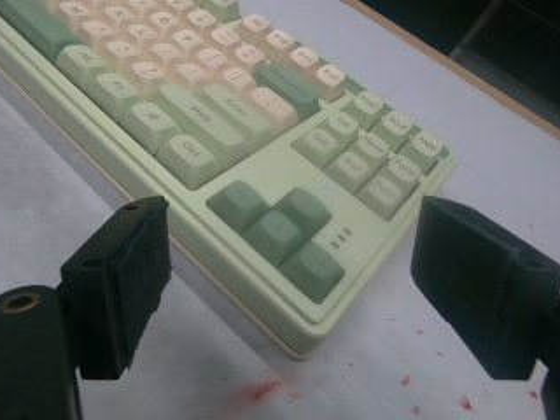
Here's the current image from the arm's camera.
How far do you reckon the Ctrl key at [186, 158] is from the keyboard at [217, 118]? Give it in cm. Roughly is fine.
3 centimetres
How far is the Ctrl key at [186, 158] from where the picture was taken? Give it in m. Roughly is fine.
0.15 metres
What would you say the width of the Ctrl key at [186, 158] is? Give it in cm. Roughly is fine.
2 centimetres
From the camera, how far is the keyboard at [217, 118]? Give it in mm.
172 millimetres
